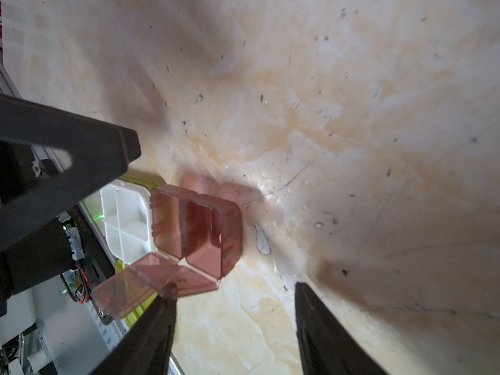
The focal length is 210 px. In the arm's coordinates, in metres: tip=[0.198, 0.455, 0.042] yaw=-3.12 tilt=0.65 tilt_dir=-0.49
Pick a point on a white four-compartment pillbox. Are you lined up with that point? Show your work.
White four-compartment pillbox: pixel (124, 219)
Going straight down, the gripper lands at: (263, 270)
Gap right in the image: about -0.108 m
Gap up in the image: about 0.013 m
Image right, in the arm's axes = (cos(yaw), sin(yaw)) = (cos(-3.12), sin(-3.12)) = (-1.000, -0.022)
Image up, in the arm's axes = (-sin(yaw), cos(yaw)) = (0.022, -1.000)
Move = gap right * image right + gap up * image up = -0.108 * (-1.000, -0.022) + 0.013 * (0.022, -1.000) = (0.108, -0.011) m
Target = tip + move = (0.198, 0.455) + (0.108, -0.011) = (0.306, 0.444) m
Distance to move = sqrt(0.108^2 + (-0.011)^2) = 0.109 m
Lined up (within 0.02 m)? 0.109 >= 0.02, so no
